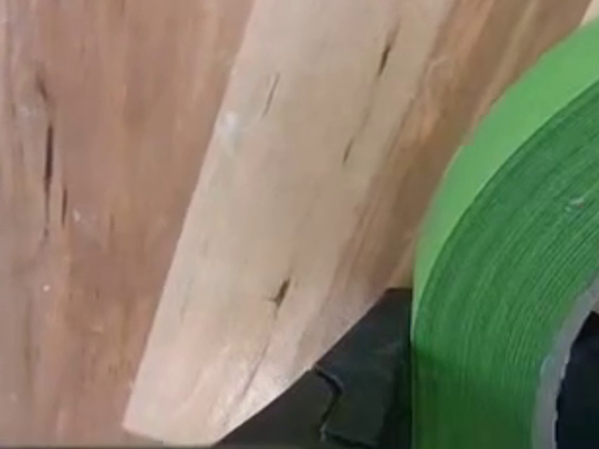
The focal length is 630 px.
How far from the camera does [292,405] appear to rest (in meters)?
0.068

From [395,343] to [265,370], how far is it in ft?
0.141

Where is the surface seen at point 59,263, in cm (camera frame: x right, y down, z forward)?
(-4.0, 0.7, 11.6)

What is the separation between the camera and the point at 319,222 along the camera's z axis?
106 mm

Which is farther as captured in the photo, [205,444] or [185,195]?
[205,444]

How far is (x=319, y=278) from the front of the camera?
0.110 meters

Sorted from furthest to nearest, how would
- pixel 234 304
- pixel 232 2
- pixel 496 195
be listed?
pixel 234 304 → pixel 232 2 → pixel 496 195

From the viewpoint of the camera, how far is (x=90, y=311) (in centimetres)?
11.9

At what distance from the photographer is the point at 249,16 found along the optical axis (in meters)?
0.095

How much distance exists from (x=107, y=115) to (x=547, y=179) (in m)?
0.068

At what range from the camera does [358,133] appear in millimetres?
99

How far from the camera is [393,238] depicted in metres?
0.105

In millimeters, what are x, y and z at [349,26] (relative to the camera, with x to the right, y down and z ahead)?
(8, -29, 93)

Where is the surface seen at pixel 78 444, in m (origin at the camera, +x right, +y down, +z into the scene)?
(-0.042, 0.043, 0.132)

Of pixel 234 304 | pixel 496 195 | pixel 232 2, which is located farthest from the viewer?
pixel 234 304

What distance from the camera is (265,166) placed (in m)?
0.104

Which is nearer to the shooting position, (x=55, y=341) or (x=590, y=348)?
(x=590, y=348)

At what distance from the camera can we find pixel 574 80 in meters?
0.069

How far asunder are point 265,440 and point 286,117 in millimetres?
54

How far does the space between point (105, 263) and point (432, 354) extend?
61mm

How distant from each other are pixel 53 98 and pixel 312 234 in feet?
0.146

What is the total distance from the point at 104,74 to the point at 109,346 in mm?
49

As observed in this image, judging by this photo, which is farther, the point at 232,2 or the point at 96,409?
the point at 96,409
